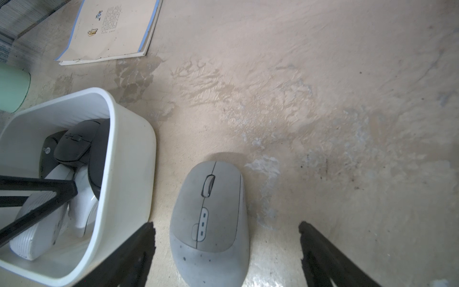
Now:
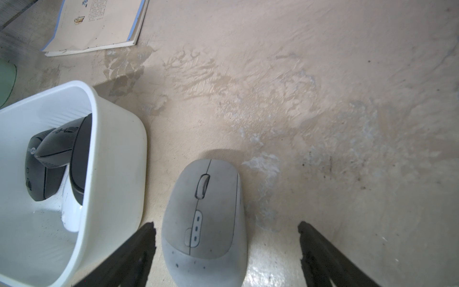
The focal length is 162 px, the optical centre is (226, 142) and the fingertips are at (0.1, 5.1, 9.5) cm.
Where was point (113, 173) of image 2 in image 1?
[126, 174]
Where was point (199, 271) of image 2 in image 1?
[205, 264]
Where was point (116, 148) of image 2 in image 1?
[129, 151]
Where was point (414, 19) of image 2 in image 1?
[400, 35]
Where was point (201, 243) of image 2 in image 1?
[207, 237]
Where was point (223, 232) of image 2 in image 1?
[227, 227]
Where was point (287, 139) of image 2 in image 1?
[287, 143]
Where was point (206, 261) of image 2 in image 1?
[211, 254]
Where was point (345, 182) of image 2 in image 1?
[340, 182]
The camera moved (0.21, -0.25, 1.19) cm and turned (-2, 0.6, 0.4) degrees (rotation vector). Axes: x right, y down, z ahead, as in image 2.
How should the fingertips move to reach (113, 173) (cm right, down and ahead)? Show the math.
Same point in image 1: (126, 174)
Lens distortion: small
Corrected for the turn = (126, 174) rotated by (2, -0.6, -0.4) degrees = (124, 169)
Shift in x = 124 − 113 = 11 px
Pixels from centre = 124 − 226 = -102 px
Depth = (focal length × move right − pixels from centre × move ahead) ÷ shift = (162 × 0.21 − (-102) × 1.19) ÷ 11 = (34.02 − (-121.38)) ÷ 11 = 155.4 ÷ 11 = 14.1 cm
Right of the camera = (x − centre x) × depth ÷ focal length = (113 − 226) × 14.1 ÷ 162 = -9.8 cm
Down from the camera = (y − centre y) × depth ÷ focal length = (173 − 142) × 14.1 ÷ 162 = 2.7 cm
Offset = (right, down, depth) − fingertips = (-9.8, 2.7, 14.1) − (0.1, 5.1, 9.5) = (-9.9, -2.4, 4.6) cm
Would the fingertips close on that exact spot? no
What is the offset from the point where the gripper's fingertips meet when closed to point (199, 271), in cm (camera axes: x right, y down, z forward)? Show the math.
Same point in image 1: (205, 264)
Lens distortion: small
Corrected for the turn = (205, 264) rotated by (2, -0.6, -0.4) degrees = (205, 256)
Shift in y = 256 − 271 = -15 px
Pixels from centre = 256 − 142 = 114 px
Depth = (focal length × move down − pixels from centre × move ahead) ÷ shift = (162 × (-0.25) − 114 × 1.19) ÷ (-15) = (-40.5 − 135.66) ÷ (-15) = -176.16 ÷ (-15) = 11.7 cm
Right of the camera ≈ -2.0 cm
Down from the camera ≈ 8.8 cm
Offset = (right, down, depth) − fingertips = (-2.0, 8.8, 11.7) − (0.1, 5.1, 9.5) = (-2.1, 3.7, 2.2) cm
Would the fingertips close on that exact spot? no
